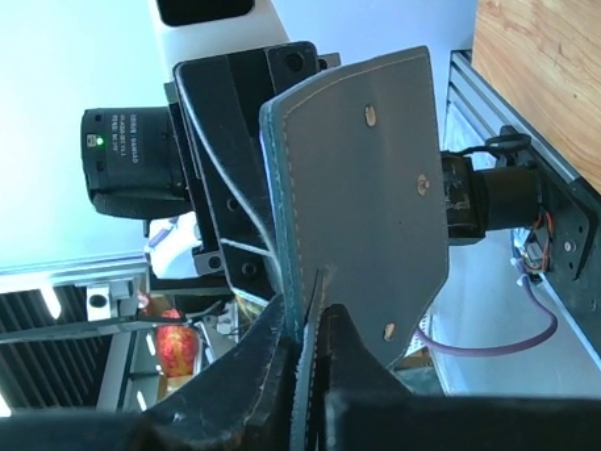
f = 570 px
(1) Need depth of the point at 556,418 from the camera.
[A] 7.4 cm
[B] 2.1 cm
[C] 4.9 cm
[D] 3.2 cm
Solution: [D]
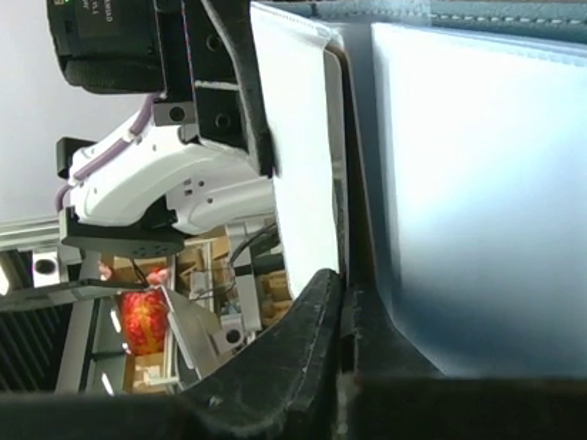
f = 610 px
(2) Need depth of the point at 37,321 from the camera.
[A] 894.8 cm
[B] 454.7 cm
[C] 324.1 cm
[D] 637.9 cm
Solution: [B]
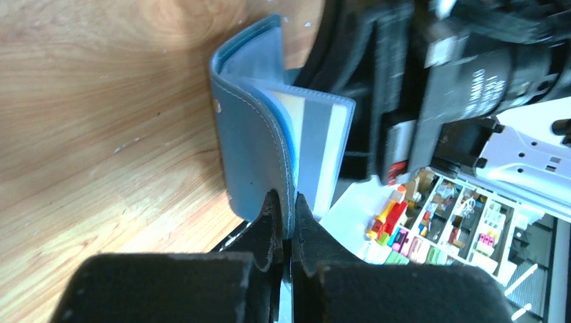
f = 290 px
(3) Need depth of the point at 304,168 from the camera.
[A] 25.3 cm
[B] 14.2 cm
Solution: [B]
